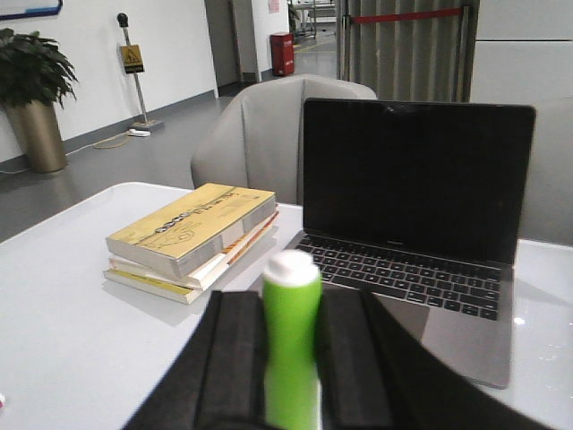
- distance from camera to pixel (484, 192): 22.1 inches
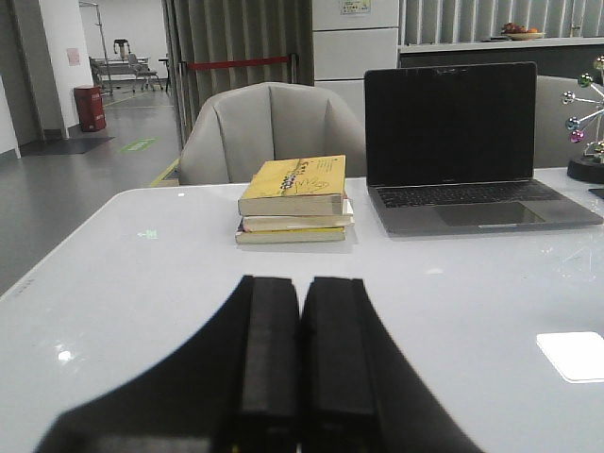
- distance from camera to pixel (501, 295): 19.5 inches
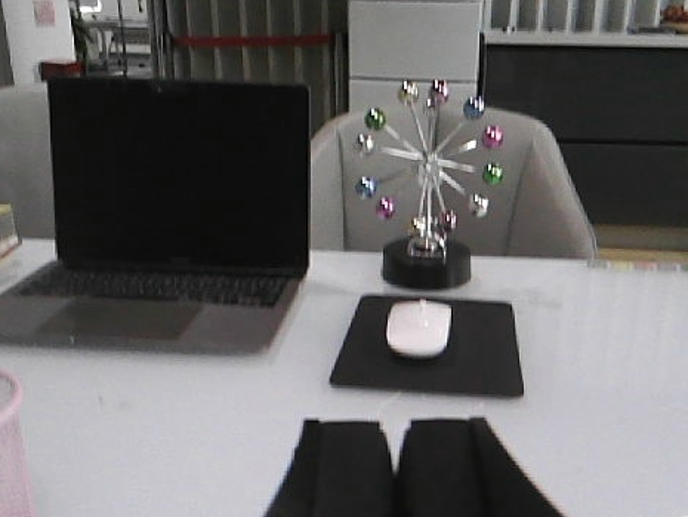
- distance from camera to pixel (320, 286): 32.4 inches
